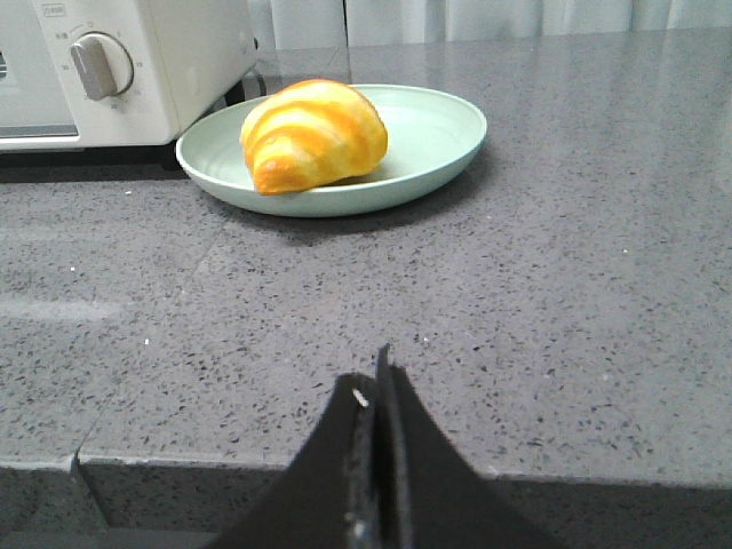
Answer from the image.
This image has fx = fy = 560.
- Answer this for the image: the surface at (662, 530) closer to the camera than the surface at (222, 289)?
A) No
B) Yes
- B
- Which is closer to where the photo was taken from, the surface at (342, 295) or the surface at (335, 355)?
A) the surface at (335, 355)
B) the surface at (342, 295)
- A
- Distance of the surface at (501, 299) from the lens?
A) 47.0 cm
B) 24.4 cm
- B
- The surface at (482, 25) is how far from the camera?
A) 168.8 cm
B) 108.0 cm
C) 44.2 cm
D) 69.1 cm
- D
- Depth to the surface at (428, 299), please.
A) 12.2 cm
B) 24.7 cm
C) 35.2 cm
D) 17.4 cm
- B
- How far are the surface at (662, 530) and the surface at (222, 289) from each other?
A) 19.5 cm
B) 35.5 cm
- A
